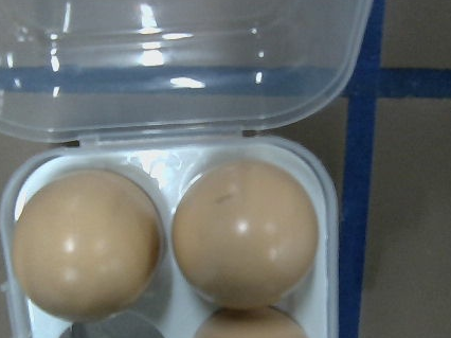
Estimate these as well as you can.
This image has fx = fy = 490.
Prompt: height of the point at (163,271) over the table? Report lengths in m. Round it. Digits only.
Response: 0.03

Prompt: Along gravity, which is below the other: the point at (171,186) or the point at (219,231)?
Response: point at (171,186)

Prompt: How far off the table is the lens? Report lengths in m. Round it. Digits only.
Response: 0.18

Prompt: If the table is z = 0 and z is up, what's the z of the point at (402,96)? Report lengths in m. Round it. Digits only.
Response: 0.00

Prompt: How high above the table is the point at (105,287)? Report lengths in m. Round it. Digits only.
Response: 0.06

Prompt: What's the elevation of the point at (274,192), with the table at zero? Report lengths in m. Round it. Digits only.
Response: 0.05

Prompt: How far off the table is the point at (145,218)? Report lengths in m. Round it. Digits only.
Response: 0.05

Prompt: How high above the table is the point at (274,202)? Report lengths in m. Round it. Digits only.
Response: 0.06

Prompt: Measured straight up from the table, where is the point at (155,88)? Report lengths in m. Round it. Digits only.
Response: 0.00

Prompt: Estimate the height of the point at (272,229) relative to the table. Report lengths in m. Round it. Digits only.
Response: 0.06

